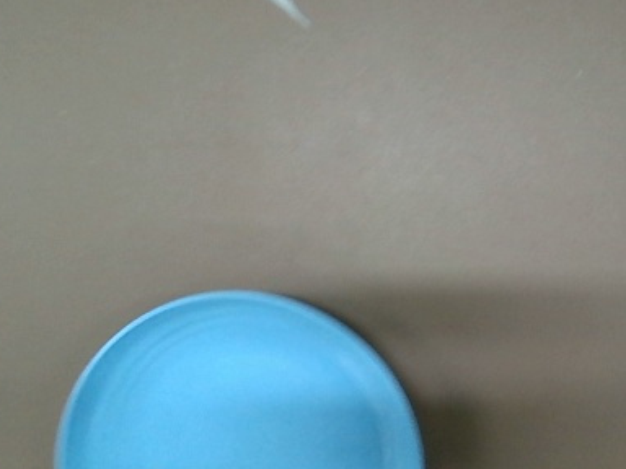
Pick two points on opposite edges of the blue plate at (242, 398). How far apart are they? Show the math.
Physical size: about 19.8 cm
Edges: (56, 464), (423, 464)
Size in pixels = 423 - 56 = 367 px
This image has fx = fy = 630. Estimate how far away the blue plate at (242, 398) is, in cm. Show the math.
Depth = focal length * physical size / size in pixels = 630 * 19.8 / 367 = 34.0 cm
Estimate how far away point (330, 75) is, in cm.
34.5
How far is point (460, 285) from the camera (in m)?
0.350
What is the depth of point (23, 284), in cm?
35.9
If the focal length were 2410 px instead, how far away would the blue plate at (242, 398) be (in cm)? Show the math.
Depth = focal length * physical size / size in pixels = 2410 * 19.8 / 367 = 130.0 cm
